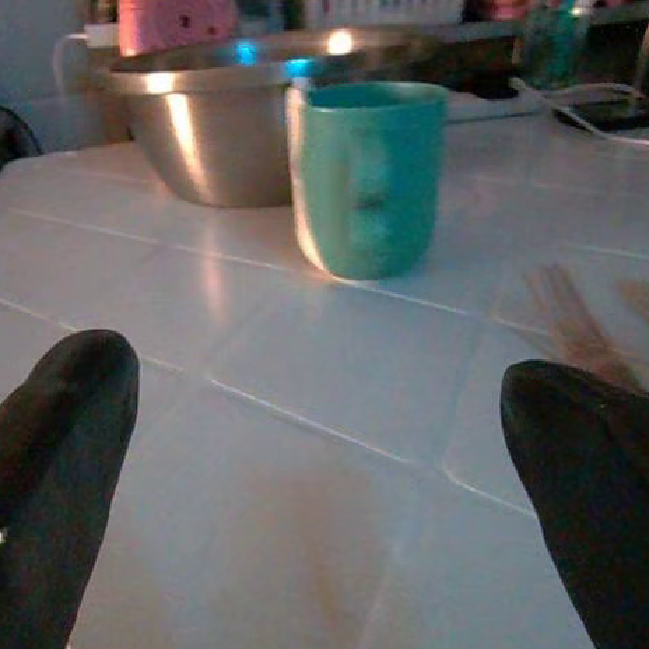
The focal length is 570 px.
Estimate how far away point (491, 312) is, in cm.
27.5
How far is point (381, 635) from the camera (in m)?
0.148
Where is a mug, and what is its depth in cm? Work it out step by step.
Pixel: (369, 175)
Opposite edges: (291, 181), (439, 181)
Size in pixels = 439 − 291 = 148 px
Real size ≈ 7.3 cm
Distance from the camera = focal length × real size / size in pixels = 570 × 7.3 / 148 = 28.1 cm
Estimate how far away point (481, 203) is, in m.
0.400
